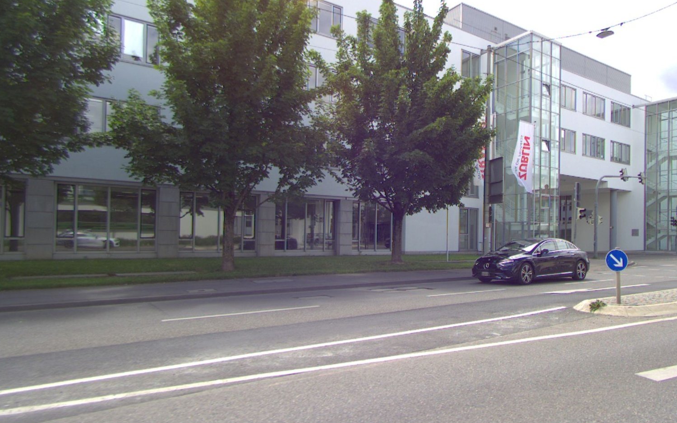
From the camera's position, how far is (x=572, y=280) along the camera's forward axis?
1453 cm

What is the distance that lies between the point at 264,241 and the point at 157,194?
5577 millimetres

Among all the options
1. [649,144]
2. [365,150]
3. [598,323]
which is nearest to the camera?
[598,323]

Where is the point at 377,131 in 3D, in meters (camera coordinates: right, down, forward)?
(1.71, -3.32, 19.25)

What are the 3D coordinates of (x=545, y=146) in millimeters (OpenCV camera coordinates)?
(14150, -4278, 29247)

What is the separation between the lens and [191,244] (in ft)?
91.6

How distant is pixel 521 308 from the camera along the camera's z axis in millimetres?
8470

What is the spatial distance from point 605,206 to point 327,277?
41.4 metres

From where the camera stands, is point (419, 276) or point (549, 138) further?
point (549, 138)

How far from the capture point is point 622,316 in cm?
737

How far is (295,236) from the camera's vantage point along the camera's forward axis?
2661 cm

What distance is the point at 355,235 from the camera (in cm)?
3372

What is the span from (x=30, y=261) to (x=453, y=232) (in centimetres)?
2346

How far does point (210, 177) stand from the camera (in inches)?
603

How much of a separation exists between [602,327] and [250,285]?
355 inches

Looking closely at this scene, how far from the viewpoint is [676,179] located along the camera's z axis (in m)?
39.2

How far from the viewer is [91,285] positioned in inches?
499

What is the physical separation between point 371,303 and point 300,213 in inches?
877

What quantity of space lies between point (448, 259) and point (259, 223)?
398 inches

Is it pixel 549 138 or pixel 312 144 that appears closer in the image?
pixel 312 144

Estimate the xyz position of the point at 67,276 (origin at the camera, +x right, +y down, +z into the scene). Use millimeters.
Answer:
(-8124, 1901, 14155)

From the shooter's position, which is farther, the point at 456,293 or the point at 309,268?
the point at 309,268

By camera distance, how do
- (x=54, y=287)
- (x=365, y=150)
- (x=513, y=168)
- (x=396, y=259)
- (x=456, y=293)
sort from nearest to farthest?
(x=456, y=293) < (x=54, y=287) < (x=365, y=150) < (x=396, y=259) < (x=513, y=168)
